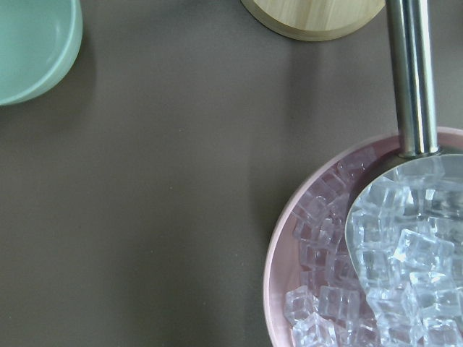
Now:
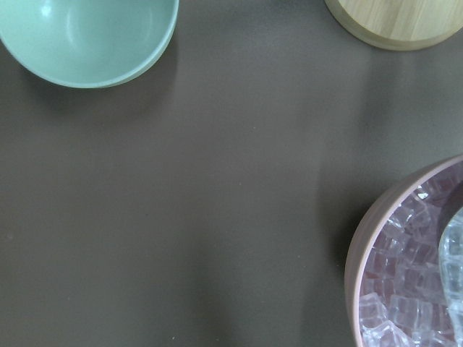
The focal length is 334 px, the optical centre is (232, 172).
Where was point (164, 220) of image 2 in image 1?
[97, 229]
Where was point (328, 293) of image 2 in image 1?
hidden
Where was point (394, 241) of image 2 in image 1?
[322, 232]
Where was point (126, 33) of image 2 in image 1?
[41, 45]
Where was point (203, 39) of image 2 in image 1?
[120, 44]
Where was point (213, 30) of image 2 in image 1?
[130, 35]
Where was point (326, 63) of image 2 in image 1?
[246, 59]
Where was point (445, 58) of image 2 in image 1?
[365, 45]
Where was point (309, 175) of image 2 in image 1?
[239, 172]
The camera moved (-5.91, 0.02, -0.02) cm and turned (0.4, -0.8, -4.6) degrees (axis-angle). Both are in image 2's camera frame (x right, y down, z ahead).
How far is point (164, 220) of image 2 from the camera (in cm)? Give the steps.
In image 1: (97, 229)
Lens distortion: small
Corrected for the turn = (97, 229) rotated by (-0.4, 0.8, 4.6) degrees = (98, 220)
Disparity in x = 98 − 164 = -66 px
Pixels from centre = 98 − 232 = -134 px
Depth = (focal length × move right − pixels from centre × move ahead) ÷ disparity = (334 × (-5.91) − (-134) × (-0.02)) ÷ (-66) = (-1973.94 − 2.68) ÷ (-66) = -1976.62 ÷ (-66) = 29.9 cm
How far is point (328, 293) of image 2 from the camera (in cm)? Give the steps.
In image 1: hidden, so can't triangulate
Depth by eye ≈ 30.7 cm
